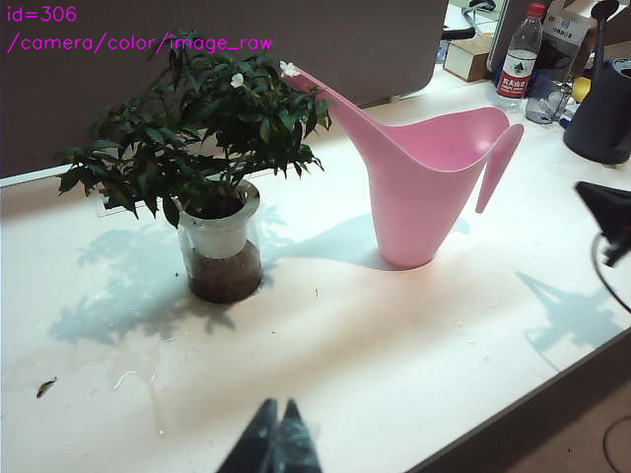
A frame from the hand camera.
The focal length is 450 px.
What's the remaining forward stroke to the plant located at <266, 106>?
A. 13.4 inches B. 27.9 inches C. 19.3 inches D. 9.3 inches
A
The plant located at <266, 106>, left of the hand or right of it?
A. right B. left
B
